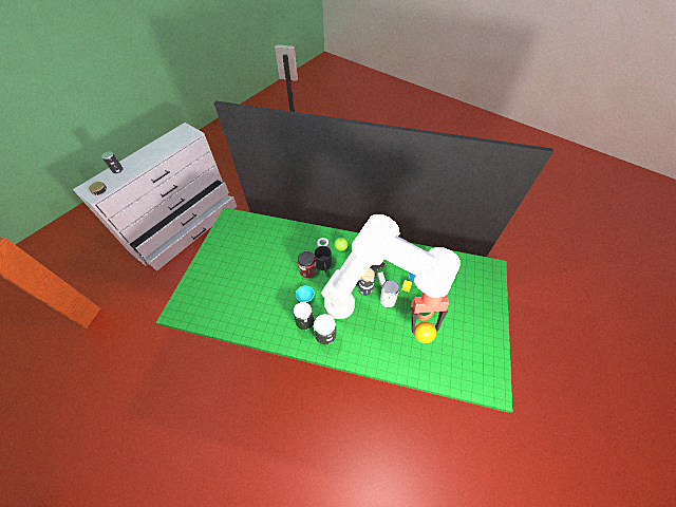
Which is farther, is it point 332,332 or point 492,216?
point 492,216

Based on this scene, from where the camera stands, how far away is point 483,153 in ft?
4.494

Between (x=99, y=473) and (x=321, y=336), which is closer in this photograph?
(x=321, y=336)

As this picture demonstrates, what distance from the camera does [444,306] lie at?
3.469 feet

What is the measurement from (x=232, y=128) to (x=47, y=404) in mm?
1926

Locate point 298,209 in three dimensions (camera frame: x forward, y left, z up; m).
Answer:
(1.948, 0.229, 0.253)

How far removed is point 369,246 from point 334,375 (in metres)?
1.385

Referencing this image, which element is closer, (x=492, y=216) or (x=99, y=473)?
(x=492, y=216)

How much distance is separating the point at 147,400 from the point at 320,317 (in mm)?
1402

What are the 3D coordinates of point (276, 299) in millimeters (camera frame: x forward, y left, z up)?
(1430, 262, -195)

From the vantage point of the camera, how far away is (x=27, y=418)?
191.4 cm

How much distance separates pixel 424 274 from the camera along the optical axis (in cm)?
91.0

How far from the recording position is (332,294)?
1233mm

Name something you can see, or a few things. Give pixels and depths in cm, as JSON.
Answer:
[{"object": "mug", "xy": [322, 255], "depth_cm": 154.1}, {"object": "can", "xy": [389, 294], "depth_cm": 130.8}, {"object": "jar", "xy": [324, 329], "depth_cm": 123.8}]

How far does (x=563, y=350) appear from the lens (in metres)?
2.118

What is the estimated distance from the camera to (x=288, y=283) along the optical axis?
58.01 inches

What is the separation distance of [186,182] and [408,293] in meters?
1.808

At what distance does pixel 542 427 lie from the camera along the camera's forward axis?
1873 mm
